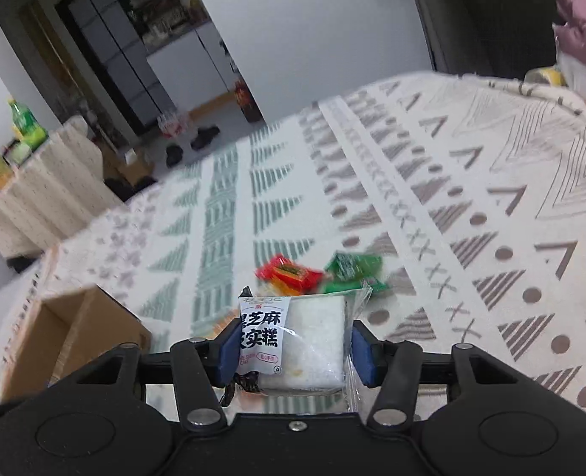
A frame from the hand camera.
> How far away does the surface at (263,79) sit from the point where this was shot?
Its depth is about 137.3 centimeters.
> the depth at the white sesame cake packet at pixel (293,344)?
12.2 centimeters, roughly.
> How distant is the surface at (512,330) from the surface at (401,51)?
My estimate is 155.3 centimeters.
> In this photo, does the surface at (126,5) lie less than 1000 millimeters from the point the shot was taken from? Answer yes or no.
no
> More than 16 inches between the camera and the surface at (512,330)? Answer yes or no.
no
